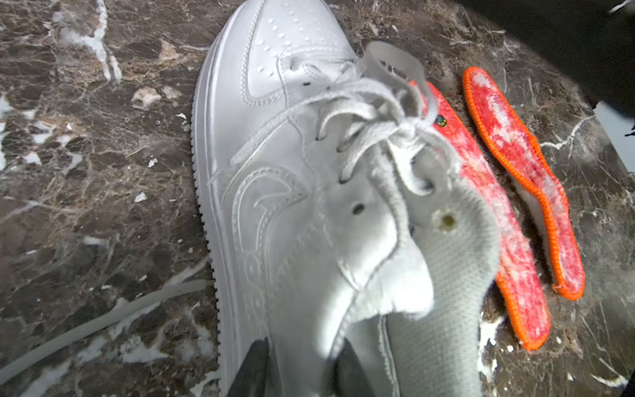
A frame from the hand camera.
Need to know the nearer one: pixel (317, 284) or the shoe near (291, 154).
pixel (317, 284)
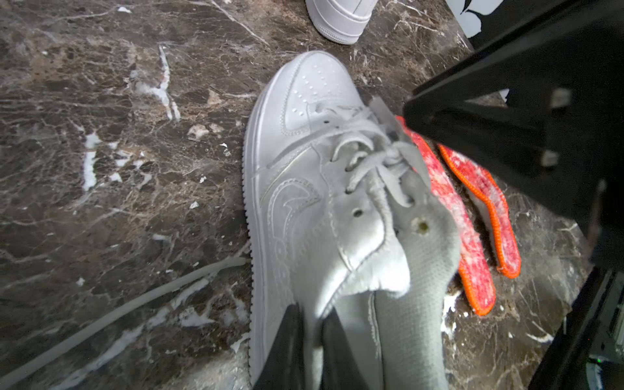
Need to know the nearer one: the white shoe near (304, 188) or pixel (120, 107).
the white shoe near (304, 188)
